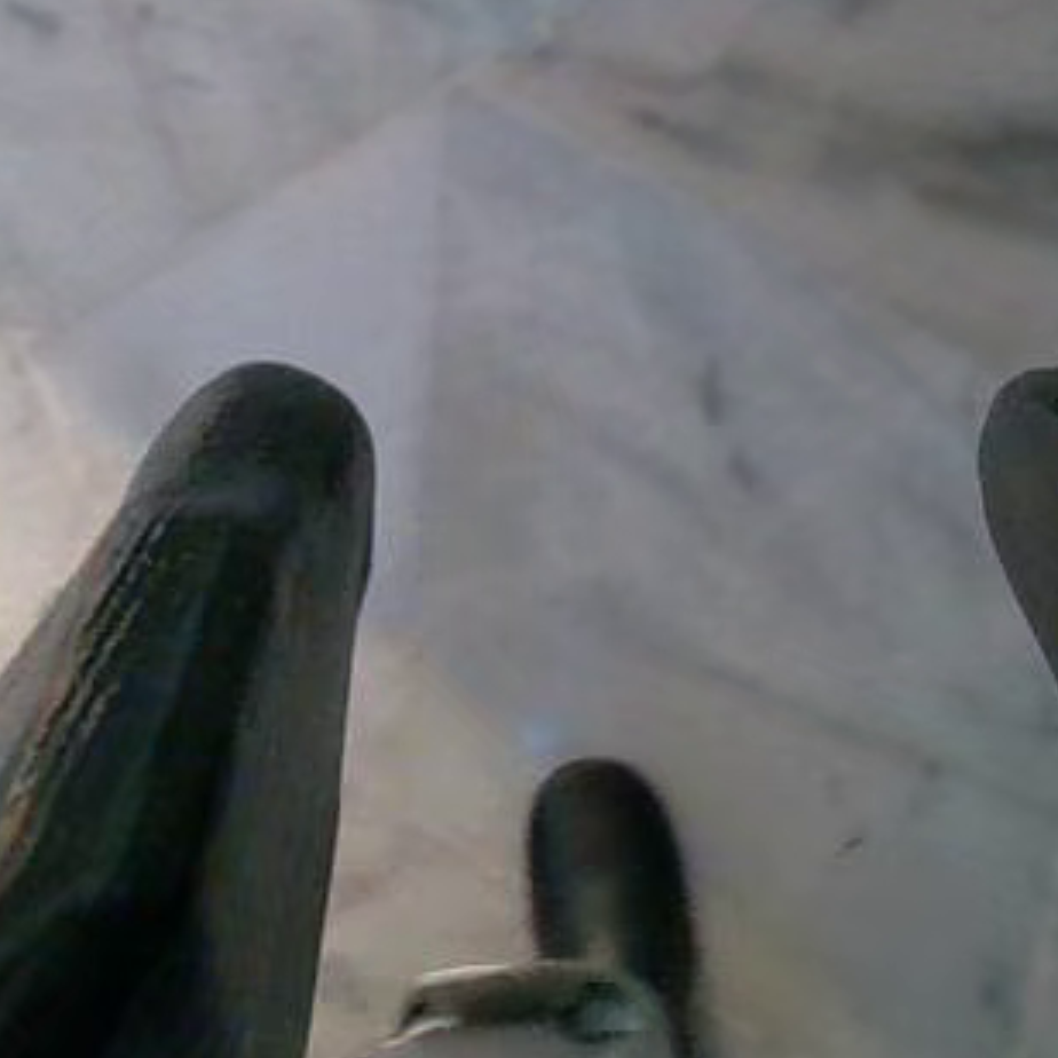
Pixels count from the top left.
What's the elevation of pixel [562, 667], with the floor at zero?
0.0 centimeters
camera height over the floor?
66.8 centimeters
